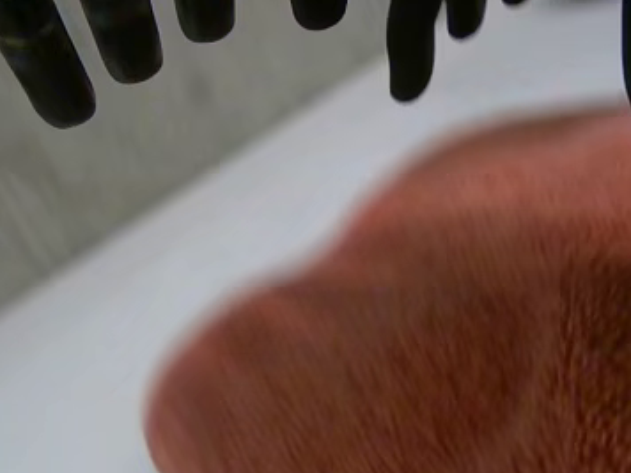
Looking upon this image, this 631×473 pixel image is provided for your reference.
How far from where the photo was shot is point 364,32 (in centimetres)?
79.2

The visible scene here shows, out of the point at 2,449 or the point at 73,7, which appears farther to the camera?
the point at 73,7

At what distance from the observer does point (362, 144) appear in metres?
0.55

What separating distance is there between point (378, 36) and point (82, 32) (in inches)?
13.01

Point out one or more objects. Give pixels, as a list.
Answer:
- towel (475, 434)

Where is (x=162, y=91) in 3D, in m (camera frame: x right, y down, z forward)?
(-0.147, -0.139, 0.677)

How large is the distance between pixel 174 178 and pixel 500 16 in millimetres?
375

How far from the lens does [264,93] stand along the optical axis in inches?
28.87

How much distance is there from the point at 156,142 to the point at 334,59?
0.734 ft

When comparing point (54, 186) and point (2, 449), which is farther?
point (54, 186)

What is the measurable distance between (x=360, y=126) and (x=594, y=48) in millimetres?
202

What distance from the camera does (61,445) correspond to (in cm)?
33.8

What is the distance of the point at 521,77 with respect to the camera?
0.50 metres

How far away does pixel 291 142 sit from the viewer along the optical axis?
689 mm

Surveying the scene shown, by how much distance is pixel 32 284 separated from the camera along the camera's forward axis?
2.063ft

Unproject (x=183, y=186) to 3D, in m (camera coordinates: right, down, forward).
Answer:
(-0.130, -0.048, 0.696)

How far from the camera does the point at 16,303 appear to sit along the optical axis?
624mm

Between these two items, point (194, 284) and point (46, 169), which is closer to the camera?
point (194, 284)
